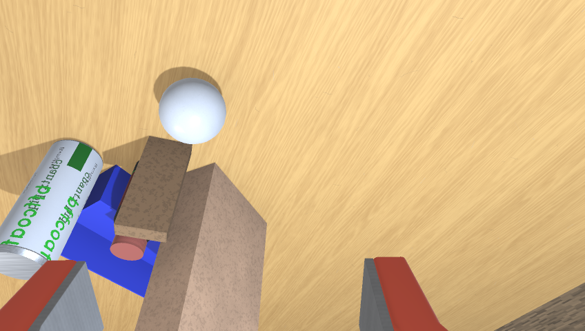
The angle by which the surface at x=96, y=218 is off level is 0 degrees.
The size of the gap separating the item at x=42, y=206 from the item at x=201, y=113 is 112 millimeters.
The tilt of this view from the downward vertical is 46 degrees.
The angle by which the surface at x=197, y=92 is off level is 76 degrees.
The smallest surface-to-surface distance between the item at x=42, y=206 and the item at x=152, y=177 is 55 millimeters.
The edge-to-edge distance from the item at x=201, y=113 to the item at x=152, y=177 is 39 millimeters.
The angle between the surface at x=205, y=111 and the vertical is 39 degrees.
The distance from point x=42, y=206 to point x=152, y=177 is 95 millimeters.
